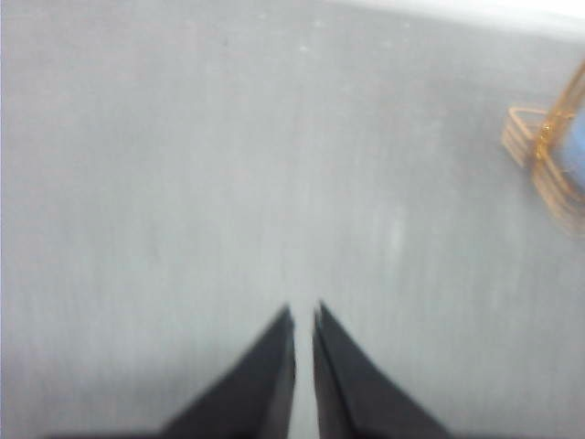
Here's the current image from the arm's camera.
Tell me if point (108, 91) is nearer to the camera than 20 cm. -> nope
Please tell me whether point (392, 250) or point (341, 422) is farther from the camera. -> point (392, 250)
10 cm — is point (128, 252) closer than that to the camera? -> nope
